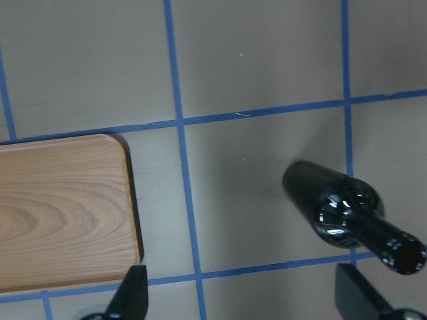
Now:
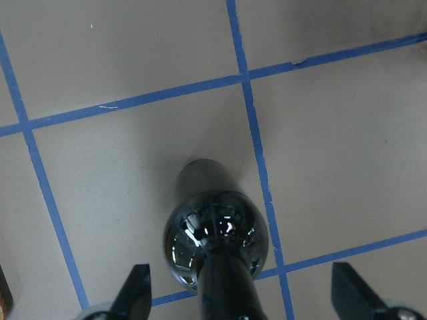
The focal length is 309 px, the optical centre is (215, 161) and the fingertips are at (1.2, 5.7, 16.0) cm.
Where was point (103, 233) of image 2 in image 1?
[221, 210]
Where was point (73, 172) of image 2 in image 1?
[207, 160]
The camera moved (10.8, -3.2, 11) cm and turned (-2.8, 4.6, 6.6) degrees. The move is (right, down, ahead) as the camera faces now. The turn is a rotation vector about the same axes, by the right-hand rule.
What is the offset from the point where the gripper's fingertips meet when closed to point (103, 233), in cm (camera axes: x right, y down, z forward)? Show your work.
Same point in image 1: (221, 210)
Lens distortion: small
With the camera's turn undone = (221, 210) rotated by (2.8, -4.6, -6.6) degrees = (201, 195)
Disparity in x = 201 - 103 = 98 px
Pixels from centre = 201 - 215 = -14 px
Depth = (focal length * move right - pixels from centre * move ahead) / disparity = (309 * 10.8 - (-14) * 11) / 98 = (3337.2 - (-154)) / 98 = 3491.2 / 98 = 35.6 cm
Right of the camera = (x - centre x) * depth / focal length = (103 - 215) * 35.6 / 309 = -12.9 cm
Down from the camera = (y - centre y) * depth / focal length = (233 - 161) * 35.6 / 309 = 8.3 cm
From the fingertips = (right, down, depth) - fingertips = (-12.9, 8.3, 35.6) - (1.2, 5.7, 16.0) = (-14.1, 2.6, 19.6) cm
Is that point where the fingertips would close? no
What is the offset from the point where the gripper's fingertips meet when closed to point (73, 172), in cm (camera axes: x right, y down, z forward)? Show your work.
Same point in image 1: (207, 160)
Lens distortion: small
With the camera's turn undone = (207, 160) rotated by (2.8, -4.6, -6.6) degrees = (181, 147)
Disparity in x = 181 - 73 = 108 px
Pixels from centre = 181 - 215 = -34 px
Depth = (focal length * move right - pixels from centre * move ahead) / disparity = (309 * 10.8 - (-34) * 11) / 108 = (3337.2 - (-374)) / 108 = 3711.2 / 108 = 34.4 cm
Right of the camera = (x - centre x) * depth / focal length = (73 - 215) * 34.4 / 309 = -15.8 cm
Down from the camera = (y - centre y) * depth / focal length = (172 - 161) * 34.4 / 309 = 1.2 cm
From the fingertips = (right, down, depth) - fingertips = (-15.8, 1.2, 34.4) - (1.2, 5.7, 16.0) = (-17.0, -4.5, 18.4) cm
Is that point where the fingertips would close? no
